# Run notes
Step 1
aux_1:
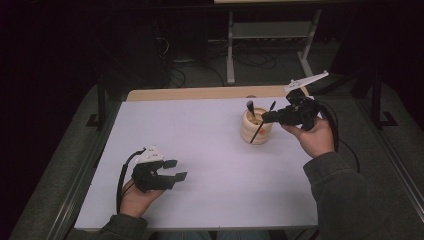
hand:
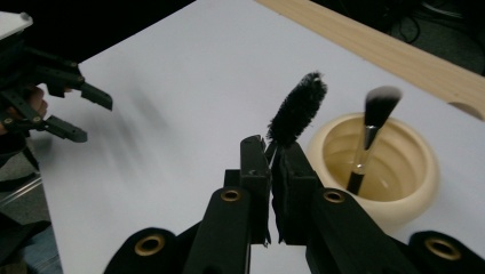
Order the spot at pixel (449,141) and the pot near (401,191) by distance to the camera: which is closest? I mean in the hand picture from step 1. the pot near (401,191)
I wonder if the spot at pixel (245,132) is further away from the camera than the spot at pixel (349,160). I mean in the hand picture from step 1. yes
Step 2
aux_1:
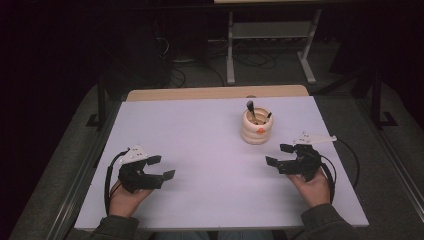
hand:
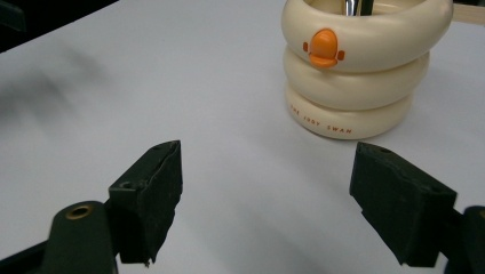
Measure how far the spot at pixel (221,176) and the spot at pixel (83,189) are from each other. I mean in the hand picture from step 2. 12.3 centimeters
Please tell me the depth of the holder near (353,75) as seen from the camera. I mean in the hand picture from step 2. 15.4 centimeters
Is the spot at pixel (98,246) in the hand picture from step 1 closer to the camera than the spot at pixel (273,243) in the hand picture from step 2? no
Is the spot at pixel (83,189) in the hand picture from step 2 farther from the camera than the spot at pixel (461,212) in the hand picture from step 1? no
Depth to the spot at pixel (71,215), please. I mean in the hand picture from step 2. 6.2 centimeters
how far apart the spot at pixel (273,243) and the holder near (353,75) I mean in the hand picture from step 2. 11.8 centimeters
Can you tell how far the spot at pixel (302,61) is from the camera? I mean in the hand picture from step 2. 17.1 centimeters
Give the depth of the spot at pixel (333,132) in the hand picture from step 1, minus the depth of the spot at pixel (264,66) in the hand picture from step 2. -5.8 centimeters
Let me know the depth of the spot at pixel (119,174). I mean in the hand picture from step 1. 35.3 centimeters
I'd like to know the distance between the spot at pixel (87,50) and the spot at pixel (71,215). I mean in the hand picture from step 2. 42.9 centimeters
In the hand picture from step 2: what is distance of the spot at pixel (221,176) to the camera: 19.9 centimeters
